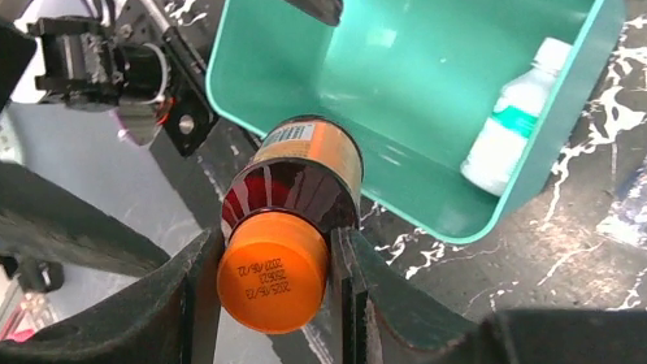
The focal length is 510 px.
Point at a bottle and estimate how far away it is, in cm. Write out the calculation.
Position in the image: (496, 150)
Edge pixels: (478, 186), (556, 40)
Apparent span = √((556 - 478)² + (186 - 40)²) = 166 px
Actual span ≈ 9.9 cm
Distance = focal length × actual span / apparent span = 510 × 9.9 / 166 = 30.4 cm
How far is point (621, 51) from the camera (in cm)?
31.4
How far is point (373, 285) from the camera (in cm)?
9.5
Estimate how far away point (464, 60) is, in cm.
37.0
